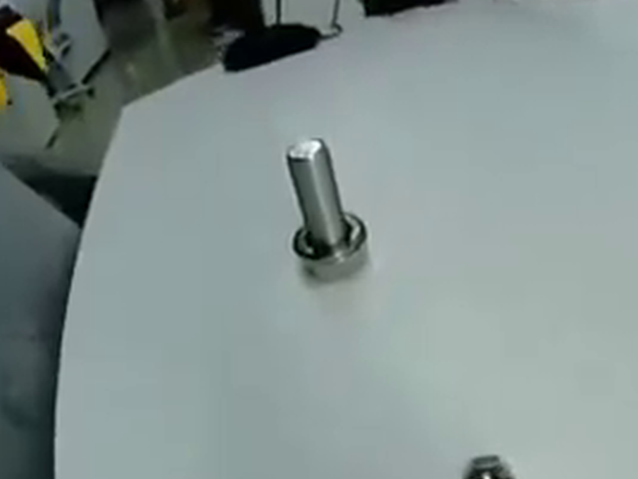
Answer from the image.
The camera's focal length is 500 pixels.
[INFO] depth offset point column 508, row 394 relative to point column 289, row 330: -6 cm
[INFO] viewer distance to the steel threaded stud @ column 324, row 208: 24 cm
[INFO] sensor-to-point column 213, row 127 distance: 45 cm
